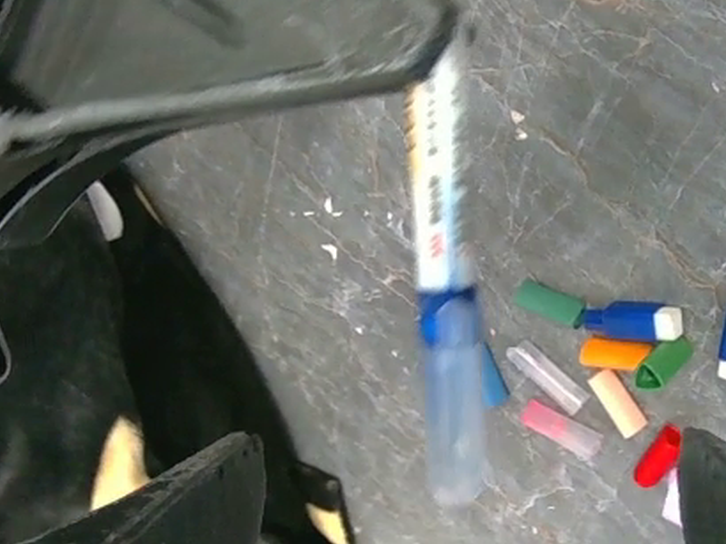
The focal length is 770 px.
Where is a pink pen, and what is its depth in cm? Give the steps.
Location: (542, 419)
Edge pixels: (525, 409), (597, 450)
Span in the image = √((597 - 525)² + (450 - 409)²) = 83 px
Physical span ≈ 3.9 cm
Distance from the camera = focal length · physical span / span in the image = 770 · 3.9 / 83 = 36.2 cm
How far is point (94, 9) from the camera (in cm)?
13.7
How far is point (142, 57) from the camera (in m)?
0.137
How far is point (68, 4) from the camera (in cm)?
13.8
